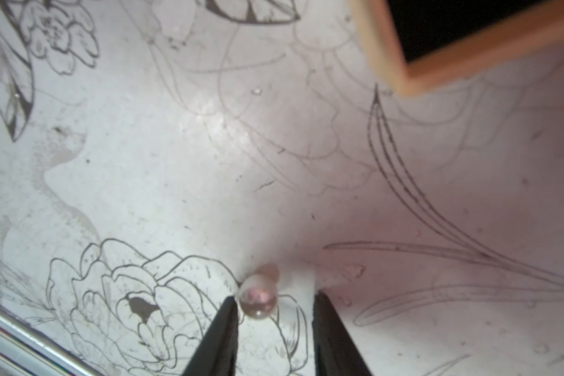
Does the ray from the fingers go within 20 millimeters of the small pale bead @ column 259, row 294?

yes

